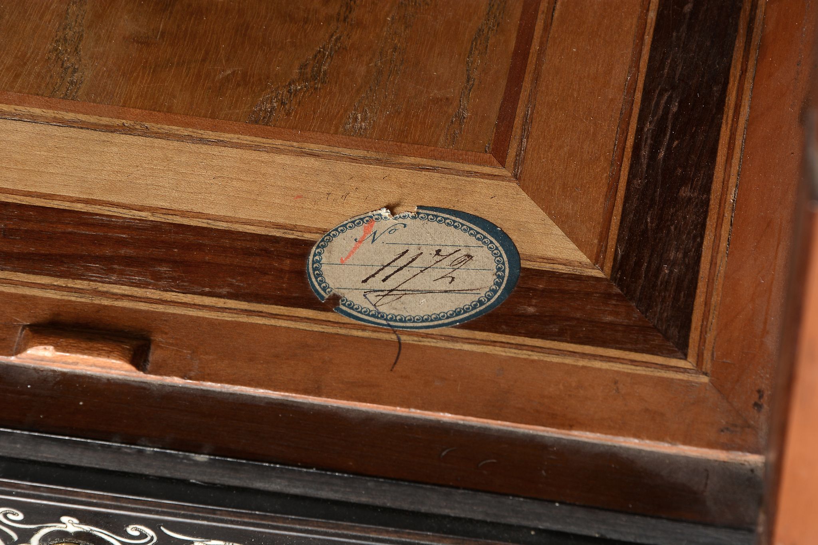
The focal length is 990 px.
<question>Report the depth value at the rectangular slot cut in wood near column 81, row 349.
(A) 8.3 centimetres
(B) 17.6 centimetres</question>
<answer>B</answer>
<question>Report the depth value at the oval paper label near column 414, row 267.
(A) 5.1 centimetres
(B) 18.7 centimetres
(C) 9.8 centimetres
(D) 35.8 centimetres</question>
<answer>B</answer>
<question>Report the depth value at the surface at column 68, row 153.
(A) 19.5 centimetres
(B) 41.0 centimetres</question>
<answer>A</answer>
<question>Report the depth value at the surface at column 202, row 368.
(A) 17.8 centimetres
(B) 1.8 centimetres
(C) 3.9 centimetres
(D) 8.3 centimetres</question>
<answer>A</answer>
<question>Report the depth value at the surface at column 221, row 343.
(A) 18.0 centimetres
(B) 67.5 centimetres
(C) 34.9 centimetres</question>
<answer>A</answer>
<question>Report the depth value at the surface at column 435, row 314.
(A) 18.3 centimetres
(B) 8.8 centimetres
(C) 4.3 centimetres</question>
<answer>A</answer>
